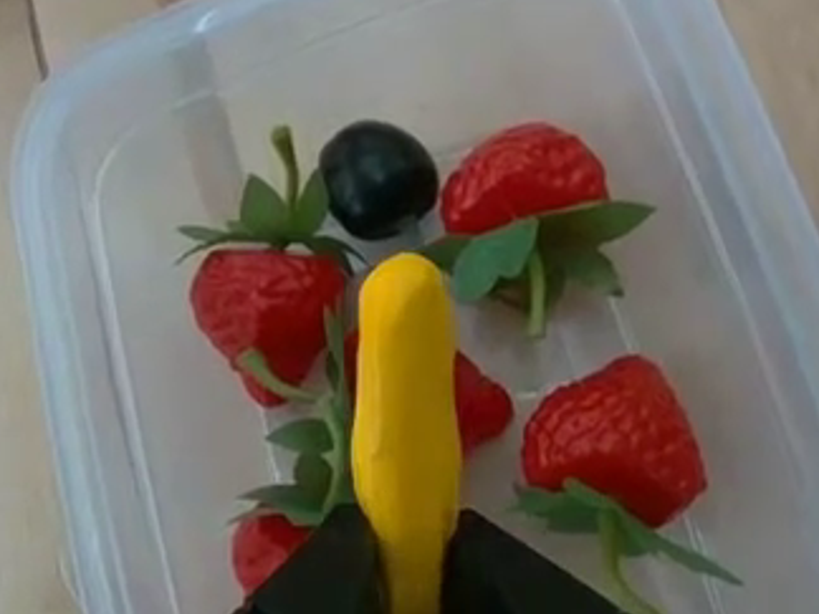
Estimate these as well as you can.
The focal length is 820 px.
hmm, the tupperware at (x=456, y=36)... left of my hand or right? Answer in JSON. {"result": "right"}
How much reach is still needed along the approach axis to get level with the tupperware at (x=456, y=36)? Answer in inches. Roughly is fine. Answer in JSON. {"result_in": 6}
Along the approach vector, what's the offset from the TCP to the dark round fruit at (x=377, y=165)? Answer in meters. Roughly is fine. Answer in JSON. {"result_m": 0.11}
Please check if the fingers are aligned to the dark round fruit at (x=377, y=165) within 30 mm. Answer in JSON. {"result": false}
